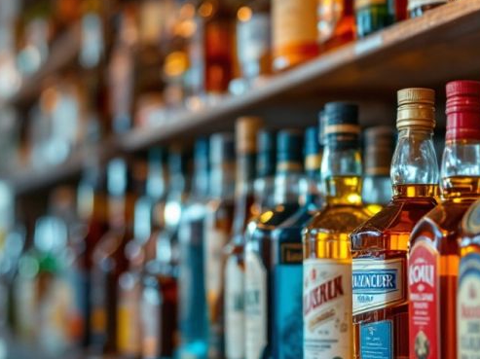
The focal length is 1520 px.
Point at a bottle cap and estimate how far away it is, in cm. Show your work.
Location: (464, 110)
Edge pixels: (463, 80), (464, 139)
Size in pixels = √((464 - 463)² + (139 - 80)²) = 59 px
Actual size ≈ 4.8 cm
Depth = focal length × actual size / size in pixels = 1520 × 4.8 / 59 = 123.7 cm
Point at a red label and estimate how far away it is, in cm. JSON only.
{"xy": [424, 327], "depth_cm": 123.0}
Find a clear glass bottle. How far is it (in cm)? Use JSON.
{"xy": [442, 270], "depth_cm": 121.2}
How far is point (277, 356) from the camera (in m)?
1.50
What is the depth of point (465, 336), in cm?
117.2
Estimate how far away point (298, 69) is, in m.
1.55
